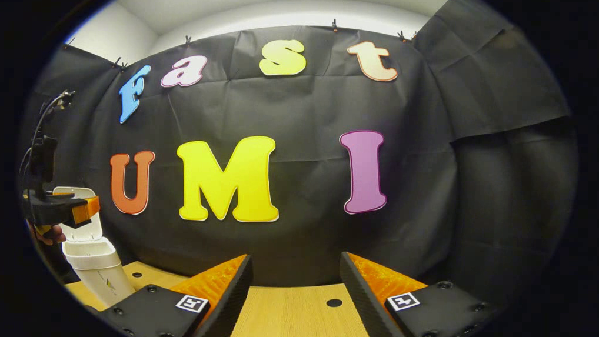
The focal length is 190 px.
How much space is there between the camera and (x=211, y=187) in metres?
0.574

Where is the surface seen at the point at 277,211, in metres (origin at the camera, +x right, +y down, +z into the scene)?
(-0.069, 0.153, 0.574)

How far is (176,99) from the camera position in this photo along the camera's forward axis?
62.3 cm

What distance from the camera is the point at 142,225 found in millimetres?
541

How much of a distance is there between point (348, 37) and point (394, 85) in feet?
1.390

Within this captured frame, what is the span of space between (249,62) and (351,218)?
32.23 inches

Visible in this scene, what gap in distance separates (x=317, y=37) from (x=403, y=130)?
0.679 meters

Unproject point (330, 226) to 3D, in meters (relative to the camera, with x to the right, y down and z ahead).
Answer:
(0.103, 0.213, 0.583)

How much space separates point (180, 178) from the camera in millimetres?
576

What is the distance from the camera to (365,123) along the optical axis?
0.627 metres

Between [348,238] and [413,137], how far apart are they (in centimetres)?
49.7

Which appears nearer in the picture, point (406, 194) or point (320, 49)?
point (406, 194)

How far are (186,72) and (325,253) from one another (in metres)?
1.048

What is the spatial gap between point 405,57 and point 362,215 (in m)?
0.920

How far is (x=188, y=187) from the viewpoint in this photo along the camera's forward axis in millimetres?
571

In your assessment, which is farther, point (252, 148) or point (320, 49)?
point (320, 49)

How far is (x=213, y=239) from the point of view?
1.845ft

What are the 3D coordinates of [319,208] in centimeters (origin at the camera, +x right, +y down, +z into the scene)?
(6.3, 14.3, 58.0)

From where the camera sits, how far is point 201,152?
0.592 m

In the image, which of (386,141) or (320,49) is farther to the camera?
(320,49)

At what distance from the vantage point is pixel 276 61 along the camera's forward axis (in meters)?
0.695
